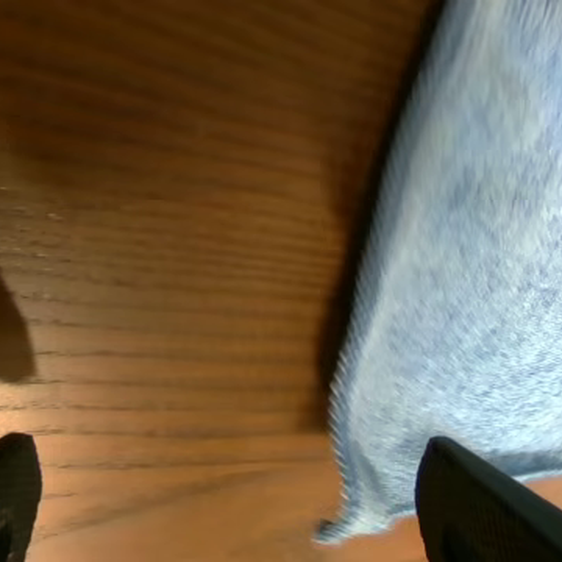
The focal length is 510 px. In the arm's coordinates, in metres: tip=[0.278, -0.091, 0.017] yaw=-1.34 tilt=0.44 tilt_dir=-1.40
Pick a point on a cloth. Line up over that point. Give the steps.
Cloth: pixel (529, 350)
Going straight down, the gripper lands at: (161, 363)
Gap right in the picture ≈ 0.127 m
Gap up in the picture ≈ -0.026 m, ignoring height (the point only appears above the landing spot because of the viewpoint)
Picture right, in the arm's axes = (cos(yaw), sin(yaw)) = (cos(-1.34), sin(-1.34)) = (0.229, -0.973)
Picture up, in the arm's axes = (-sin(yaw), cos(yaw)) = (0.973, 0.229)
Move = gap right × picture right + gap up × picture up = 0.127 × (0.229, -0.973) + (-0.026) × (0.973, 0.229) = (0.004, -0.130) m
Target = tip + move = (0.278, -0.091) + (0.004, -0.130) = (0.282, -0.221) m
Length of the move = √(0.004² + (-0.130)²) = 0.130 m
Lined up before the move (within 0.02 m)? 0.130 ≥ 0.02, so no
